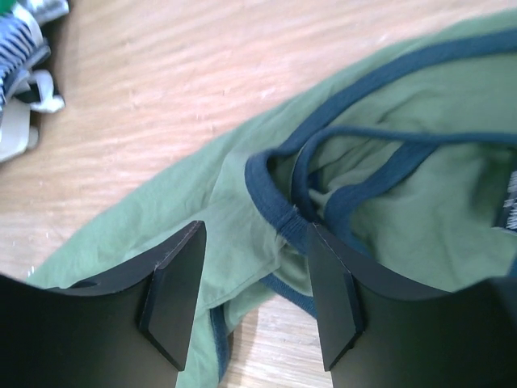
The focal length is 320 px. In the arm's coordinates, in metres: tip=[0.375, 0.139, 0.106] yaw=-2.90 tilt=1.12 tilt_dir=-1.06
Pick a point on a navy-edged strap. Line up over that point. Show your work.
Navy-edged strap: at (271, 204)
Where the gripper would land: (290, 235)
Offset right in the image: about -0.010 m
Offset up in the image: about 0.019 m
Image right, in the arm's axes = (cos(yaw), sin(yaw)) = (cos(-2.90), sin(-2.90)) = (-0.971, -0.239)
Image up, in the arm's axes = (-sin(yaw), cos(yaw)) = (0.239, -0.971)
Move = offset right * image right + offset up * image up = -0.010 * (-0.971, -0.239) + 0.019 * (0.239, -0.971) = (0.014, -0.016) m
New position = tip + move = (0.375, 0.139) + (0.014, -0.016) = (0.389, 0.123) m
Distance to move = sqrt(0.014^2 + (-0.016)^2) = 0.021 m
Lined up before moving (within 0.02 m)? 0.021 >= 0.02, so no
